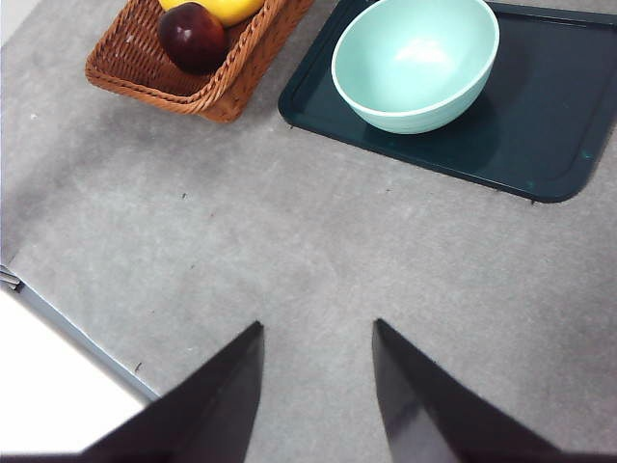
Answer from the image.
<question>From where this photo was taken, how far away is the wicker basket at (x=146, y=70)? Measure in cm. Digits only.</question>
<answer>48.6</answer>
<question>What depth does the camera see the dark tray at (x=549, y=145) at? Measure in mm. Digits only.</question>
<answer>311</answer>
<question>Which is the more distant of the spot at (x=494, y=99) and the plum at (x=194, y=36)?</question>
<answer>plum at (x=194, y=36)</answer>
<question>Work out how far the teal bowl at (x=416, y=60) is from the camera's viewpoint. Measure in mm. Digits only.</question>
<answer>370</answer>
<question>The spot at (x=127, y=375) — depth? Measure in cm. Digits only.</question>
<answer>36.0</answer>
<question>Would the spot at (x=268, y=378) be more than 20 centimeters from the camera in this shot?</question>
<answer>yes</answer>
